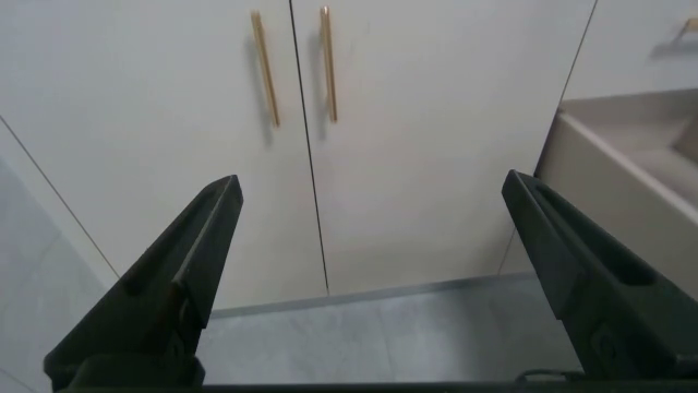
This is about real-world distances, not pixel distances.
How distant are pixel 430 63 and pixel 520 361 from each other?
682 mm

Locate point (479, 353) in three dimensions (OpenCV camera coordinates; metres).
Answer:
(0.305, 0.350, 0.810)

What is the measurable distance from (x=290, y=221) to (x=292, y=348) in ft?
1.194

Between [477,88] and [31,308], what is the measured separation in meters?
0.727

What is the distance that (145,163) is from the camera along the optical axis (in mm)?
520

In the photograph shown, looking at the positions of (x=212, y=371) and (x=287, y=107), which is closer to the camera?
(x=287, y=107)

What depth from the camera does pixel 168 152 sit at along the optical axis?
51.4 cm

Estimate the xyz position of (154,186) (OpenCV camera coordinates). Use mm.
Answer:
(-287, -19, 547)

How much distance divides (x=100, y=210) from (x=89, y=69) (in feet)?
0.745

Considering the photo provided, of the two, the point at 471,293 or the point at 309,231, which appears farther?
the point at 471,293

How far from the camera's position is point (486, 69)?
0.509m

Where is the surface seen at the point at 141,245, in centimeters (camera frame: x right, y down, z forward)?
(-34.6, 8.0, 61.6)

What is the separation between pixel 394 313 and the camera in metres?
0.889

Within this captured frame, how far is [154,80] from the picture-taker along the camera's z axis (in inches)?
17.67

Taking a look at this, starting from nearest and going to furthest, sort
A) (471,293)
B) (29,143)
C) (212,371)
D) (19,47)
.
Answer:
(19,47) → (29,143) → (212,371) → (471,293)

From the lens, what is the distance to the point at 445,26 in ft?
1.516

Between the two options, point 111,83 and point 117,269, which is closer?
point 111,83

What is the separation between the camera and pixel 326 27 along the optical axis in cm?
42.1

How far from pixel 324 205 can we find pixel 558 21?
43.4 centimetres

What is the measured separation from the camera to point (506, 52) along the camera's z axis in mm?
498

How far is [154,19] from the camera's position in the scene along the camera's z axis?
40.6 centimetres

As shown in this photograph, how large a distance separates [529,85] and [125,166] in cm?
60.3

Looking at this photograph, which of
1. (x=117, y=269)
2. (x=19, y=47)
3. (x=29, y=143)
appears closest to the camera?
(x=19, y=47)
